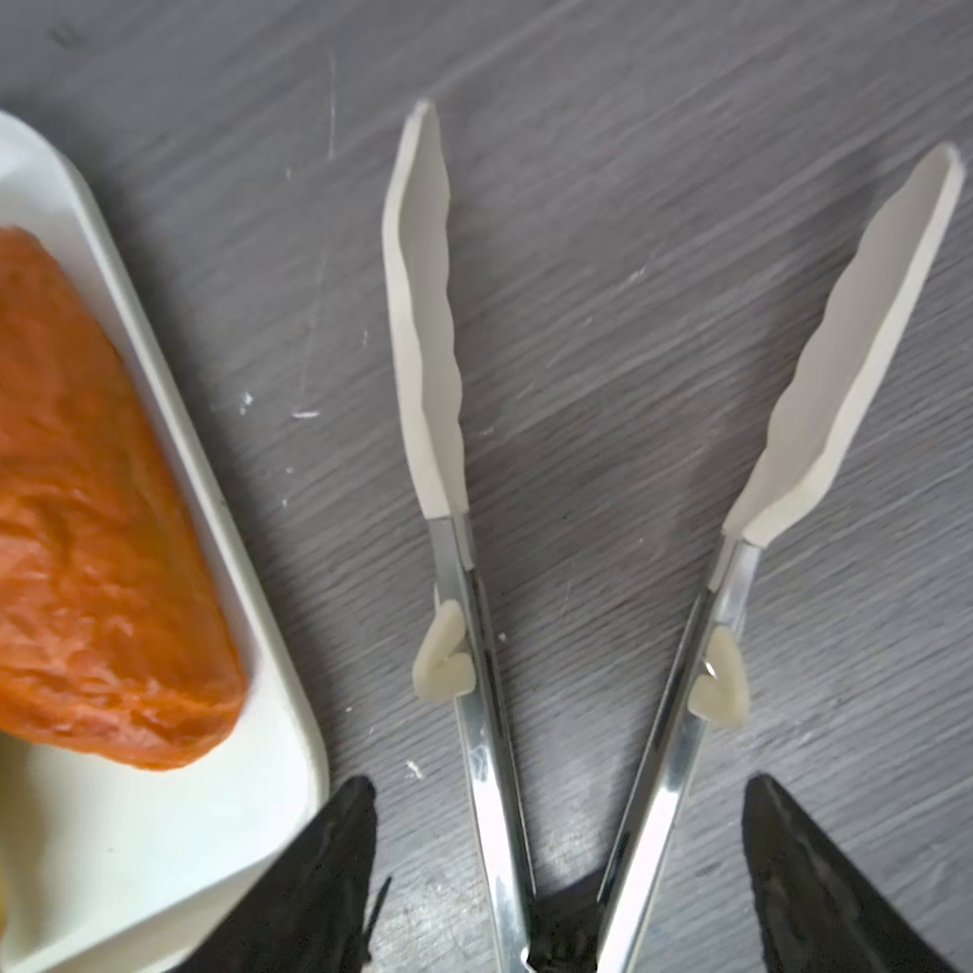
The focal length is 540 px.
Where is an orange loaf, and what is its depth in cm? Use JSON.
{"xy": [16, 585], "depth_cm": 11.5}
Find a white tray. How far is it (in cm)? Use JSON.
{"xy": [130, 853], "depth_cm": 15.4}
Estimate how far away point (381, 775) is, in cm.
15.3
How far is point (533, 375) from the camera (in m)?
0.151
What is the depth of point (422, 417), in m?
0.123
